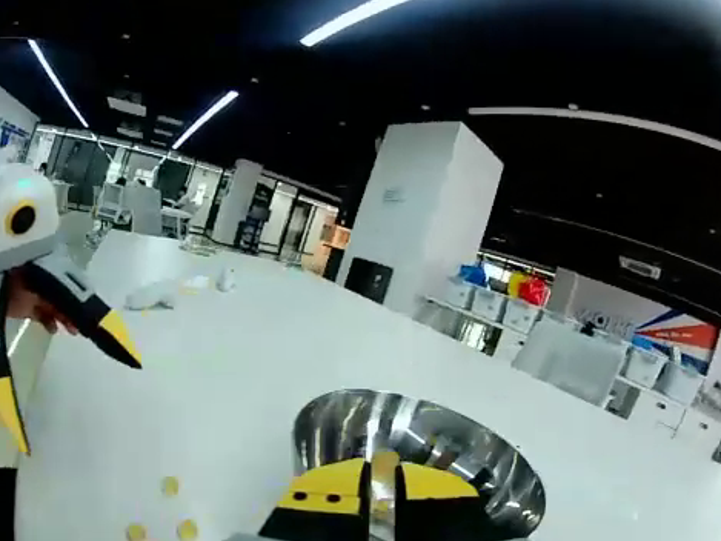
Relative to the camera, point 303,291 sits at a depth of 1.25 meters.
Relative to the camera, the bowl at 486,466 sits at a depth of 0.22 meters.
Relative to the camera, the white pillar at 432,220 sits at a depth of 2.94 meters.
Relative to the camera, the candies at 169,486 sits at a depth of 0.18 meters.
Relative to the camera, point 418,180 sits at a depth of 3.15 meters.
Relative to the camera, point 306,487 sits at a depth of 0.08 meters.
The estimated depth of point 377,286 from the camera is 2.94 meters.
